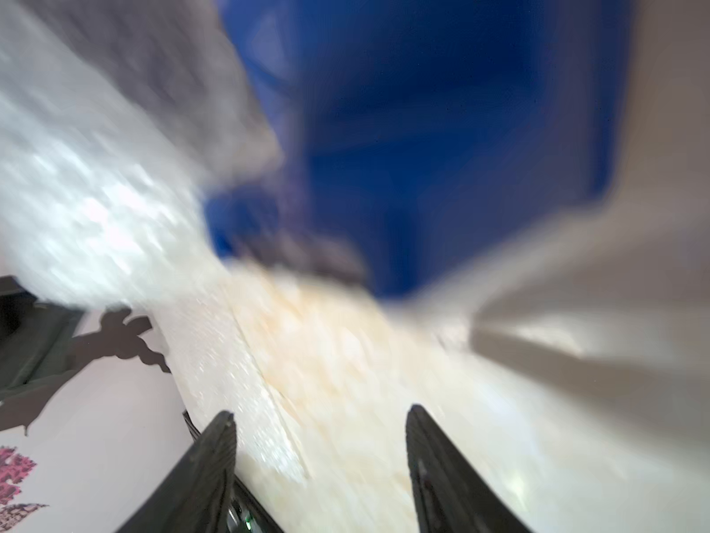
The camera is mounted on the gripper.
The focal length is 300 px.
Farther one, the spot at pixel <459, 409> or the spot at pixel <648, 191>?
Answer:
the spot at pixel <459, 409>
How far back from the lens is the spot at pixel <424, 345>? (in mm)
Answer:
118 mm
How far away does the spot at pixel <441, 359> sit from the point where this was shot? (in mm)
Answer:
115 mm
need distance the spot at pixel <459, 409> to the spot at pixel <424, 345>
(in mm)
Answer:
25 mm
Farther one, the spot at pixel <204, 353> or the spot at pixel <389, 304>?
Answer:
the spot at pixel <204, 353>
